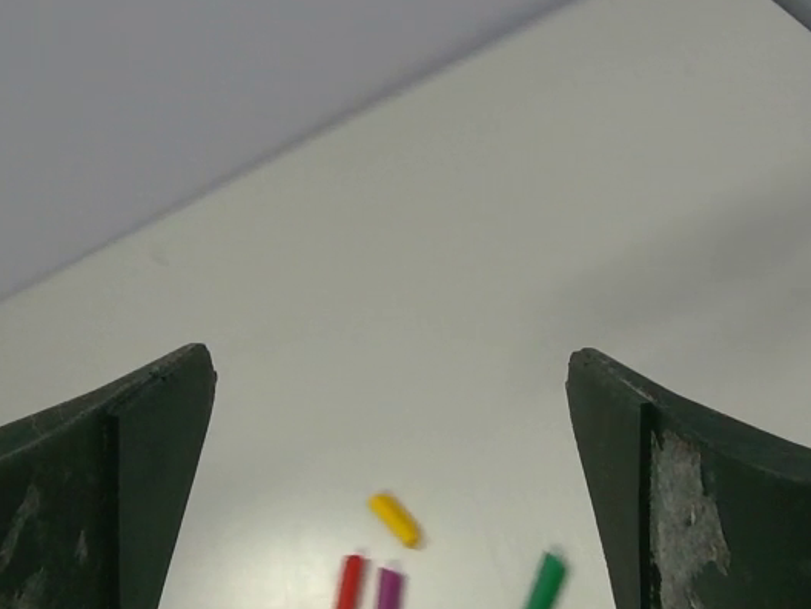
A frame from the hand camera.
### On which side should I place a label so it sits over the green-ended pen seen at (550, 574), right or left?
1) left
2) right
2) right

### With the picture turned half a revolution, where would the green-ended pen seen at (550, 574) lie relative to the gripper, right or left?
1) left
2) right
1) left

